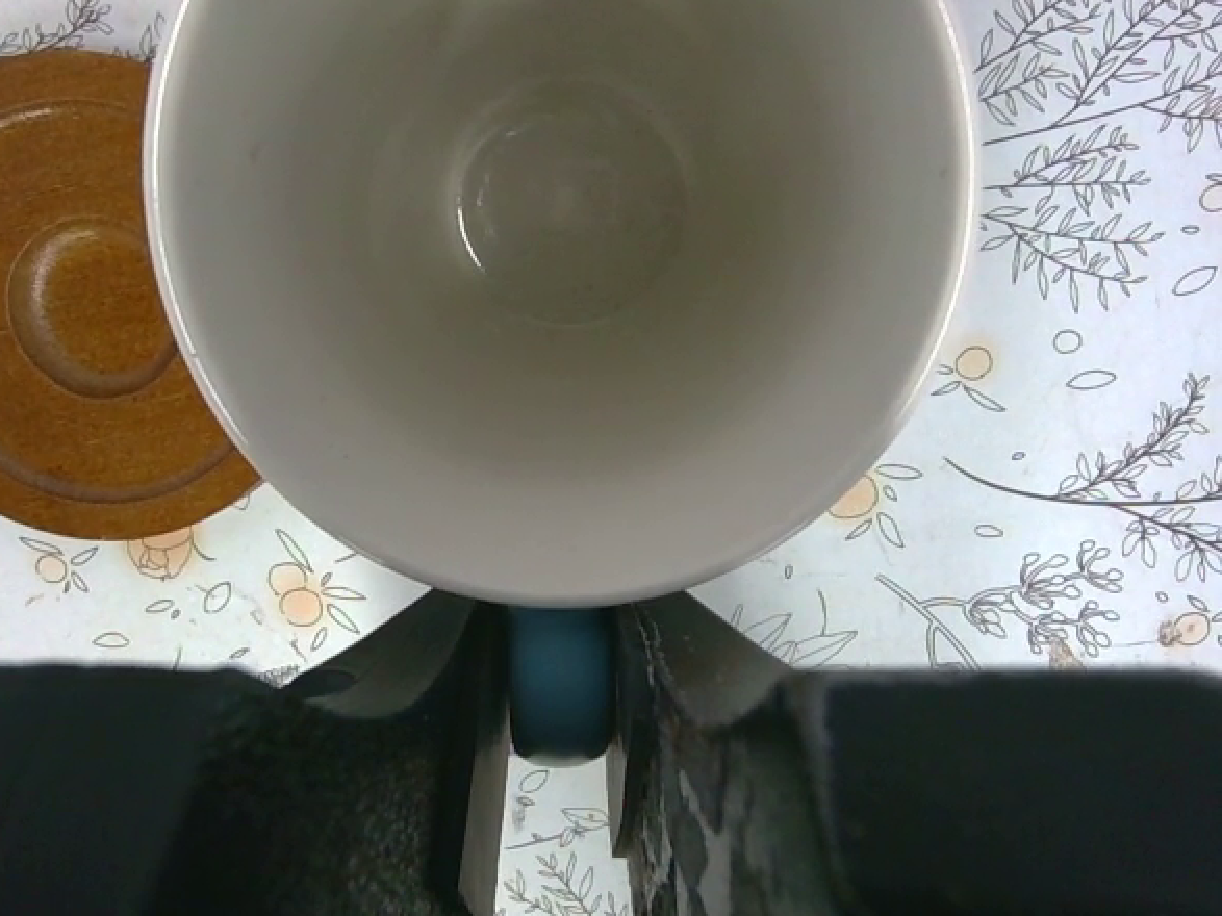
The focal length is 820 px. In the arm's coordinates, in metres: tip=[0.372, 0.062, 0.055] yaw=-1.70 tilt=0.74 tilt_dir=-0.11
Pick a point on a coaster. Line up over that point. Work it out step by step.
Coaster: at (46, 290)
Spot straight below the gripper: (559, 535)
Gap right in the picture ≈ -0.120 m
Gap up in the picture ≈ 0.046 m
Picture right, in the arm's axes = (cos(yaw), sin(yaw)) = (cos(-1.70), sin(-1.70)) = (-0.129, -0.992)
Picture up, in the arm's axes = (-sin(yaw), cos(yaw)) = (0.992, -0.129)
Move = gap right × picture right + gap up × picture up = -0.120 × (-0.129, -0.992) + 0.046 × (0.992, -0.129) = (0.061, 0.113) m
Goal = tip + move = (0.372, 0.062) + (0.061, 0.113) = (0.433, 0.175) m
Length of the move = √(0.061² + 0.113²) = 0.128 m
Lined up to begin with (within 0.02 m)? 0.128 ≥ 0.02, so no
